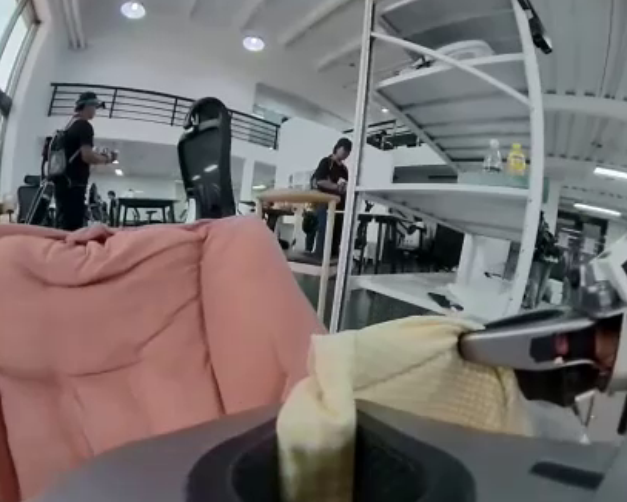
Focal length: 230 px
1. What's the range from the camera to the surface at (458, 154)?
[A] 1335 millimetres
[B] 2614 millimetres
[A] 1335 millimetres
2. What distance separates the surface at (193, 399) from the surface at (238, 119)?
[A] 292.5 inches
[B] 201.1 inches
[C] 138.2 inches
[A] 292.5 inches
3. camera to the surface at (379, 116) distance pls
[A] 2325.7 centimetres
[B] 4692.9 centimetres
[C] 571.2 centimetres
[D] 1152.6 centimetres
[C] 571.2 centimetres
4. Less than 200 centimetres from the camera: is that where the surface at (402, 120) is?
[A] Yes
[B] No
[A] Yes
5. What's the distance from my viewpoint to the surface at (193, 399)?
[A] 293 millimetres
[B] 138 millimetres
[A] 293 millimetres
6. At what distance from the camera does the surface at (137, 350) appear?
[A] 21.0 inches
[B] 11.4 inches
[B] 11.4 inches
